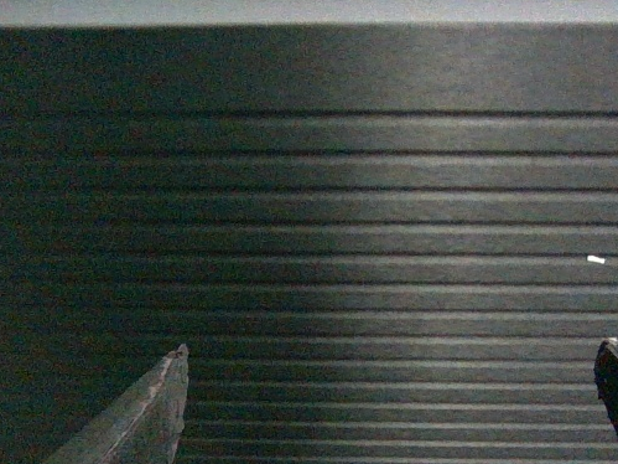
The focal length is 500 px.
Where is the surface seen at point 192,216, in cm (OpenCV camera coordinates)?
(-6.9, -0.9, 30.2)

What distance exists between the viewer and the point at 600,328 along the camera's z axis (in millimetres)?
313

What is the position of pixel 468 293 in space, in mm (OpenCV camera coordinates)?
(105, 40, 321)

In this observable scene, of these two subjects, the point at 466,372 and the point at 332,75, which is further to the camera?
the point at 466,372

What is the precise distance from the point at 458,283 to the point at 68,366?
0.923 ft

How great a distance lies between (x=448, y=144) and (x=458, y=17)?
0.063 m

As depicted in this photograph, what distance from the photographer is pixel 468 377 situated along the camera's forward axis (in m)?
0.357

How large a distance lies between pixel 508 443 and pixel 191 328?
265 mm

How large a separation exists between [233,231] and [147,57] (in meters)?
0.105

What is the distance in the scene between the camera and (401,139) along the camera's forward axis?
0.882ft

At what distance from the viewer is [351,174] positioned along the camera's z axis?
282mm

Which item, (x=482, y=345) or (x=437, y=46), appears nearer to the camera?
(x=437, y=46)

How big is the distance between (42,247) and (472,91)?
0.271 meters

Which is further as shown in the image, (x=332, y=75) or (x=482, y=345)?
(x=482, y=345)

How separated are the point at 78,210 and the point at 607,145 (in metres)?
0.303

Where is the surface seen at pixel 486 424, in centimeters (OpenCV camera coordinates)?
(13.9, 15.2, 37.7)

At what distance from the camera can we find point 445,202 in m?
0.284

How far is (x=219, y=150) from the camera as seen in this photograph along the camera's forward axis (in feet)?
0.924

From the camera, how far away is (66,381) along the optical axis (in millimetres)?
371

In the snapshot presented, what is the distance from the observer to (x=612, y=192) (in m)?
0.273

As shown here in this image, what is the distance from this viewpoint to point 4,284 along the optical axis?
335 millimetres
